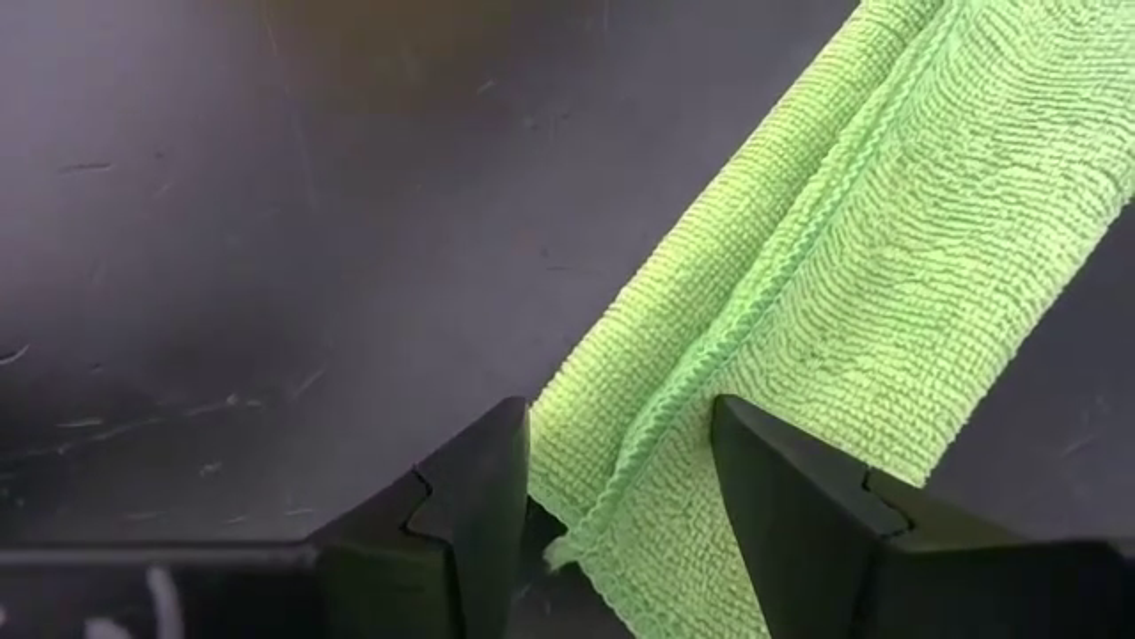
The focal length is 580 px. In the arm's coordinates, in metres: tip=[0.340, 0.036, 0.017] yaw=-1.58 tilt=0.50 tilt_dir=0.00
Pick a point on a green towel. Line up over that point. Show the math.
Green towel: at (841, 293)
Spot straight below the gripper: (620, 423)
Gap right in the image ≈ 0.051 m
Gap up in the image ≈ 0.028 m
Image right, in the arm's axes = (cos(yaw), sin(yaw)) = (cos(-1.58), sin(-1.58)) = (-0.009, -1.000)
Image up, in the arm's axes = (-sin(yaw), cos(yaw)) = (1.000, -0.009)
Move = gap right · image right + gap up · image up = 0.051 · (-0.009, -1.000) + 0.028 · (1.000, -0.009) = (0.028, -0.051) m
Goal = tip + move = (0.340, 0.036) + (0.028, -0.051) = (0.368, -0.015) m
Length of the move = √(0.028² + (-0.051)²) = 0.058 m
Lined up to begin with (within 0.02 m)? 0.058 ≥ 0.02, so no
